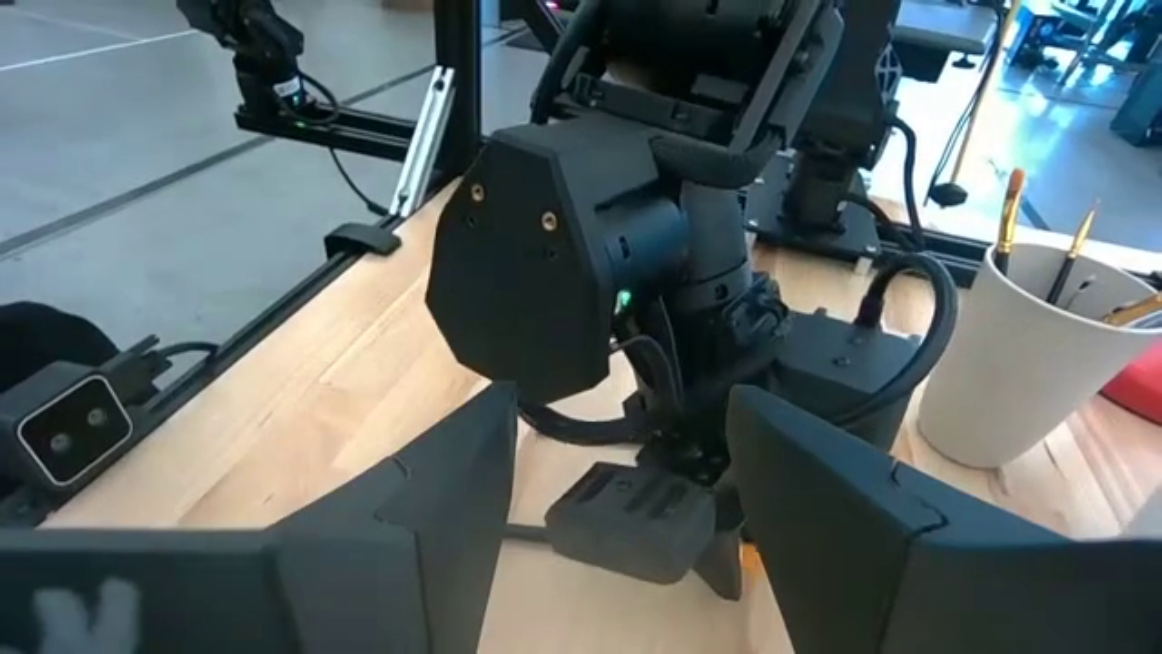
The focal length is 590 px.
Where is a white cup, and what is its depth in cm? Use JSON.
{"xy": [1035, 355], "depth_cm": 30.2}
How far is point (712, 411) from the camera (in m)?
0.220
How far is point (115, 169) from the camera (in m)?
2.232
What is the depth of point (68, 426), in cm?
27.9
